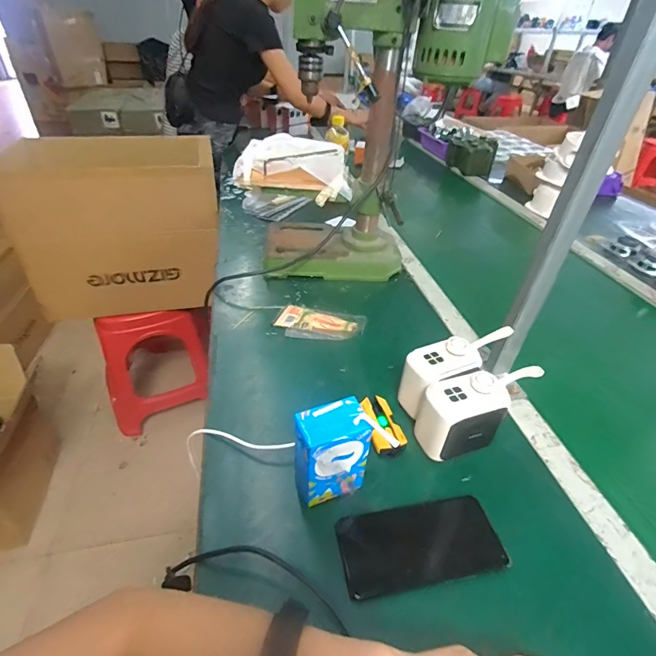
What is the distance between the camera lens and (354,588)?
351 mm

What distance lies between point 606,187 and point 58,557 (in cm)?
204.6

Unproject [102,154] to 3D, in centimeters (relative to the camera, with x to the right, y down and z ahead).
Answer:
(-65.3, -50.3, 113.5)

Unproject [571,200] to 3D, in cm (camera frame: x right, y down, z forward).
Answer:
(25.9, -13.5, 41.5)

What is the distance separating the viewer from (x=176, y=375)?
63.52 inches

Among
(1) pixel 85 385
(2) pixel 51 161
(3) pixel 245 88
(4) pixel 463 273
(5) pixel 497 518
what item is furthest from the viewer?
(1) pixel 85 385

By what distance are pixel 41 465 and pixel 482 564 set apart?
1.386m

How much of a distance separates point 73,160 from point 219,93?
0.713 m

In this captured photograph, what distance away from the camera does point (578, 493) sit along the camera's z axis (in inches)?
17.17

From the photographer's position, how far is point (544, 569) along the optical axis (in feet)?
1.212

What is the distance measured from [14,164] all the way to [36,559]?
1.092 metres

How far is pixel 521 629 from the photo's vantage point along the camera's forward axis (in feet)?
1.089

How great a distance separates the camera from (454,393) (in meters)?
0.425

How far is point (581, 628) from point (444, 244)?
0.790m

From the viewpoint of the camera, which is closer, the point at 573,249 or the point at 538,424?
the point at 538,424

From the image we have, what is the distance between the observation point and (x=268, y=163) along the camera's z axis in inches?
26.67

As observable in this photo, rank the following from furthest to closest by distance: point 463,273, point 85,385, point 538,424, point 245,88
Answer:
point 85,385
point 245,88
point 463,273
point 538,424

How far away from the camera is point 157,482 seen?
125.5 cm

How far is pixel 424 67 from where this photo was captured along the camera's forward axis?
630mm

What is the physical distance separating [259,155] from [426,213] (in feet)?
1.872

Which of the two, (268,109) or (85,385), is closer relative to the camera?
(268,109)

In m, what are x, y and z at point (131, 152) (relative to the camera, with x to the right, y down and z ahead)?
(-0.588, -0.525, 1.169)

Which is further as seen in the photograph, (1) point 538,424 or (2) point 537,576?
(1) point 538,424
